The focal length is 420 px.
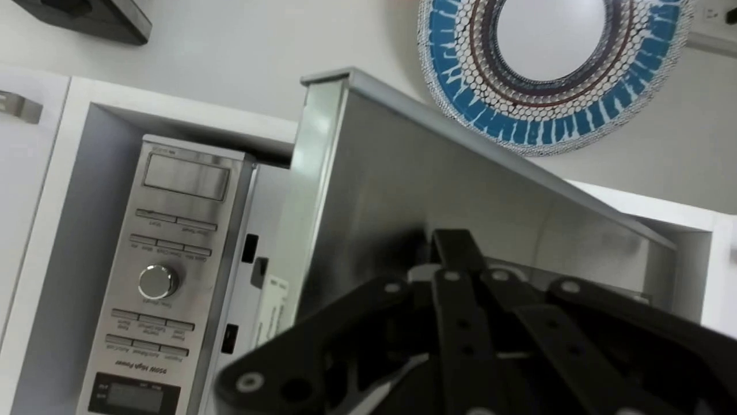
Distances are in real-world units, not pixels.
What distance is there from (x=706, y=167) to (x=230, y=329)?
2.822 ft

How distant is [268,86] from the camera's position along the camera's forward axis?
27.86 inches

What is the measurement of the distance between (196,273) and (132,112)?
147 mm

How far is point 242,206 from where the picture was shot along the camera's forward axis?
36.4 cm

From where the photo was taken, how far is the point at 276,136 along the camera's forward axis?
0.358 m

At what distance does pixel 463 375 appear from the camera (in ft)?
0.258

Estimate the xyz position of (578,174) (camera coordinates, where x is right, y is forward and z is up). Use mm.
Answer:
(371, 754, 62)

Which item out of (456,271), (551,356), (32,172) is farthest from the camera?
(32,172)

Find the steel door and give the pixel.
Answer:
(391, 172)

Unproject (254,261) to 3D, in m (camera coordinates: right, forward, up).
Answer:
(-0.099, 0.358, -0.045)

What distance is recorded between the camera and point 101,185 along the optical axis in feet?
1.269

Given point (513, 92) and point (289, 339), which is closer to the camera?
point (289, 339)

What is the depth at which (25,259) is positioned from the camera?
33.6 cm

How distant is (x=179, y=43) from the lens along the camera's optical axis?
697 millimetres

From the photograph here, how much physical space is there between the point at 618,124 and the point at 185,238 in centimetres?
70.7

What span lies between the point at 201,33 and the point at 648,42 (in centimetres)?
73.8

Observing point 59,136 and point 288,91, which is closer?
point 59,136

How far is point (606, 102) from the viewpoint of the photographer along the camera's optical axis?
0.718 meters
